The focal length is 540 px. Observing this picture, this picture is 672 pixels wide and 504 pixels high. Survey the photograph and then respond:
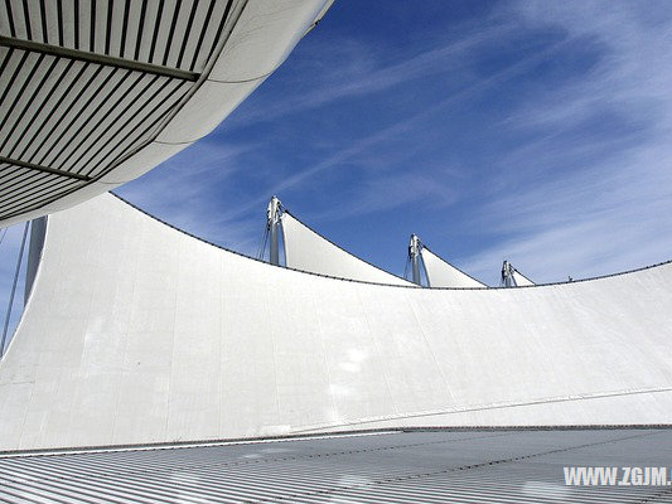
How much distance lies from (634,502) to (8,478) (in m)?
5.38

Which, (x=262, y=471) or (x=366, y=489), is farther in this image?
(x=262, y=471)

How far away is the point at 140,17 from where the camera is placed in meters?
3.32

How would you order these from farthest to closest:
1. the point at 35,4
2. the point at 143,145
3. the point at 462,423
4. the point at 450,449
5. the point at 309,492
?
1. the point at 462,423
2. the point at 450,449
3. the point at 143,145
4. the point at 309,492
5. the point at 35,4

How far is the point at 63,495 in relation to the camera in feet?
13.7

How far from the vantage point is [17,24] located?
3.42 metres

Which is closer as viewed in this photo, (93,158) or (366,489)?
(366,489)

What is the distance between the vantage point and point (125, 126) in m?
4.77

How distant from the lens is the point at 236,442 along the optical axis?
31.5ft

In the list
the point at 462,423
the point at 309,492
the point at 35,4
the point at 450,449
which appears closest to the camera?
the point at 35,4

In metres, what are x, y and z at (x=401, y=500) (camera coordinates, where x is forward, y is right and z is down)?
(3.79, 0.46, 1.74)

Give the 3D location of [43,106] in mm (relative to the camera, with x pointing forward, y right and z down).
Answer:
(4499, -2444, -1216)

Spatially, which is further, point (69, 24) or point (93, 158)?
point (93, 158)

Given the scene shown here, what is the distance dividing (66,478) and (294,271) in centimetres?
1218

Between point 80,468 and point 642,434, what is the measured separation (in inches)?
343

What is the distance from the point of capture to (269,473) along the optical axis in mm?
5413

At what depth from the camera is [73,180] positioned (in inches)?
236

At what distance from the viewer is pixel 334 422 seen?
13883 mm

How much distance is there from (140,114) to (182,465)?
3.99 meters

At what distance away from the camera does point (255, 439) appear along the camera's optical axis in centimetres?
1059

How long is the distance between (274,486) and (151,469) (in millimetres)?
2008

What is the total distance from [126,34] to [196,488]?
3540mm

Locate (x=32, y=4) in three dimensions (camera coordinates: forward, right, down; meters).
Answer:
(3.20, -1.81, -1.47)
